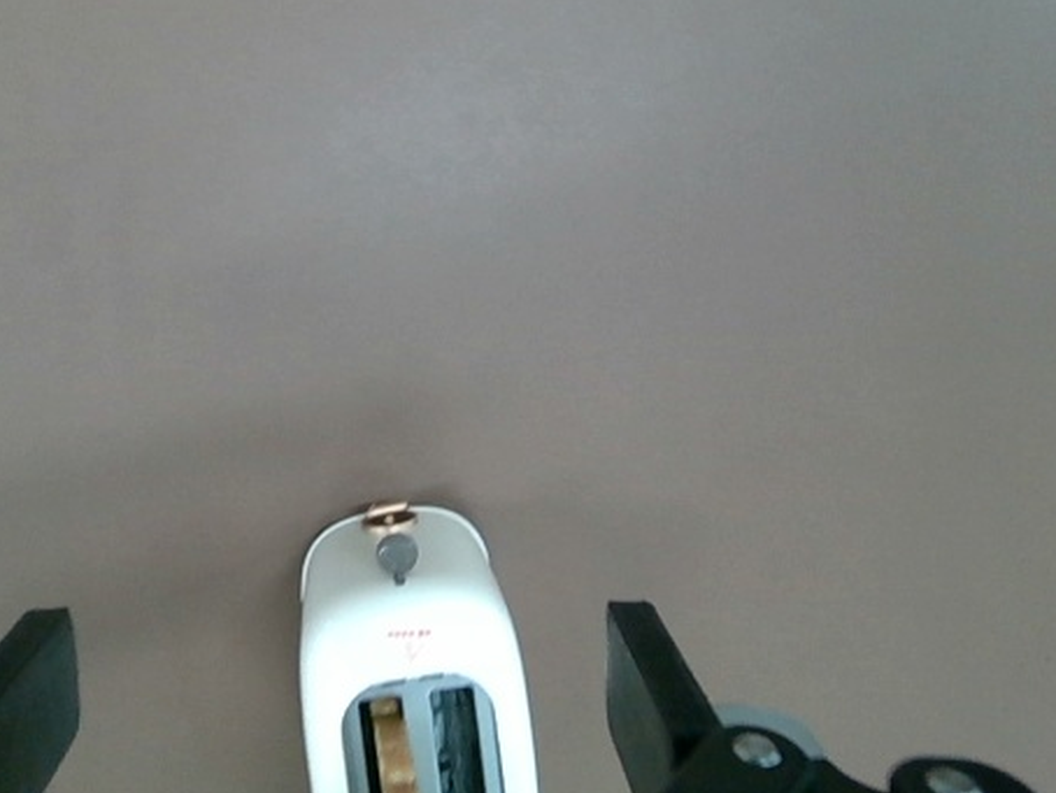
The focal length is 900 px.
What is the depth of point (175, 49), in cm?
63.8
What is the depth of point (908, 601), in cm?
69.5
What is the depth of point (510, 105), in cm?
65.4
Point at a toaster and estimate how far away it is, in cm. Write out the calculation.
Pixel: (417, 680)
Opposite edges: (300, 691), (522, 669)
Size in the image = sqrt((522 - 300)^2 + (691 - 669)^2) = 223 px
Actual size: about 13.0 cm
Distance from the camera = focal length * actual size / size in the image = 900 * 13.0 / 223 = 52.5 cm
